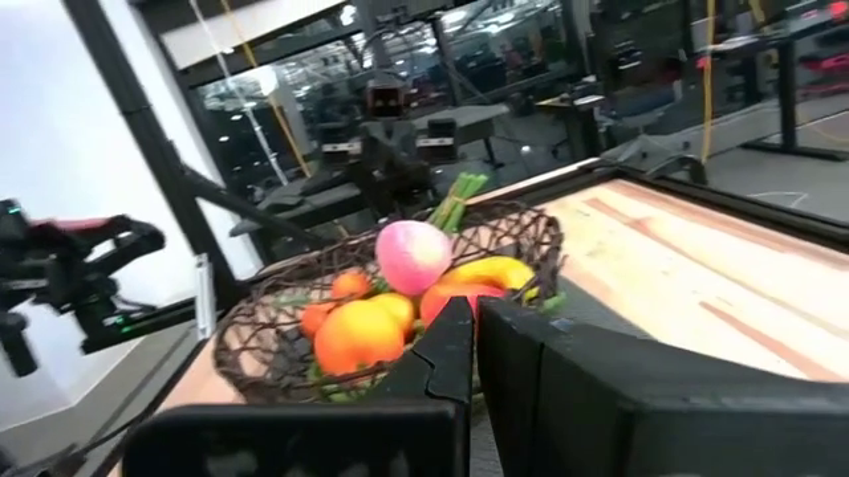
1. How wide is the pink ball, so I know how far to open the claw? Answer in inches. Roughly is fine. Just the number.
3
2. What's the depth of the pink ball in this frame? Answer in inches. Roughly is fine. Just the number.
17
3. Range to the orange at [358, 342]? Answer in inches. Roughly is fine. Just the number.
15
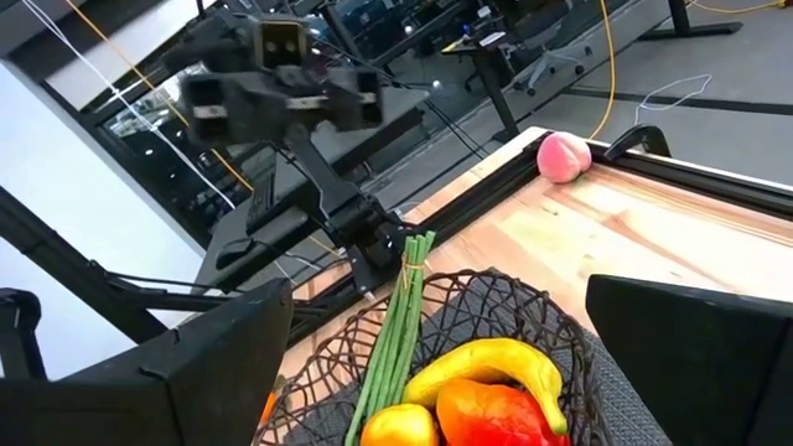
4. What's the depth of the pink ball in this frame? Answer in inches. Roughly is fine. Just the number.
24
